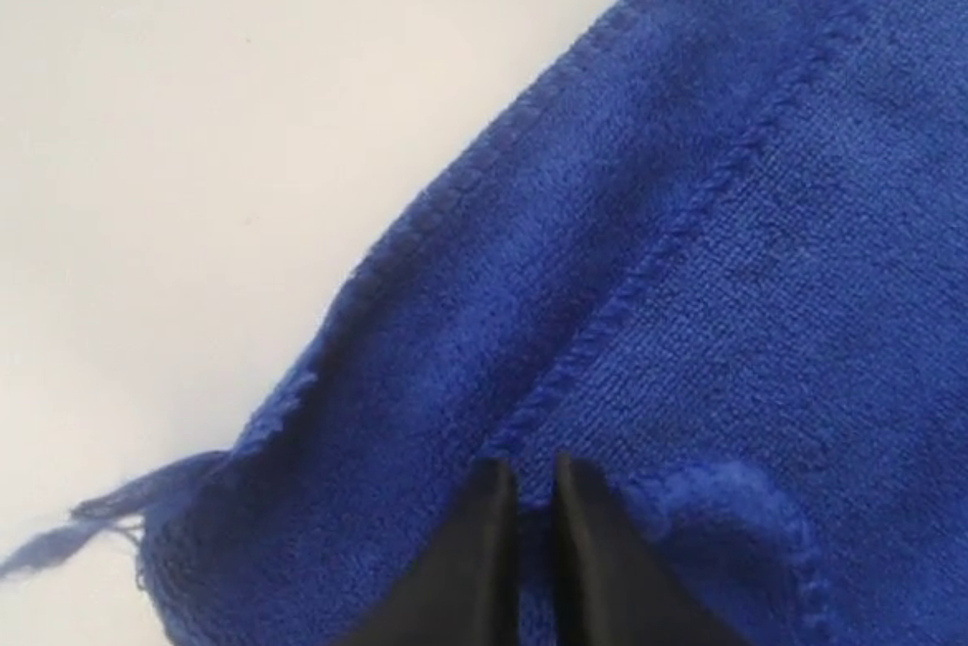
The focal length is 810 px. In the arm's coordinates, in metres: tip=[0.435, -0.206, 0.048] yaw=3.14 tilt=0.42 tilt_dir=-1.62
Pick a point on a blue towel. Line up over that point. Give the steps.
Blue towel: at (740, 262)
Going straight down, the gripper lands at: (531, 509)
Offset right in the image ≈ 0.034 m
Offset up in the image ≈ 0.038 m
Image right, in the arm's axes = (cos(yaw), sin(yaw)) = (cos(3.14), sin(3.14)) = (-1.000, 0.002)
Image up, in the arm's axes = (-sin(yaw), cos(yaw)) = (-0.002, -1.000)
Move = offset right * image right + offset up * image up = 0.034 * (-1.000, 0.002) + 0.038 * (-0.002, -1.000) = (-0.034, -0.038) m
Target = tip + move = (0.435, -0.206) + (-0.034, -0.038) = (0.401, -0.244) m
Distance to move = sqrt((-0.034)^2 + (-0.038)^2) = 0.051 m
Lined up before moving (within 0.02 m)? 0.051 >= 0.02, so no
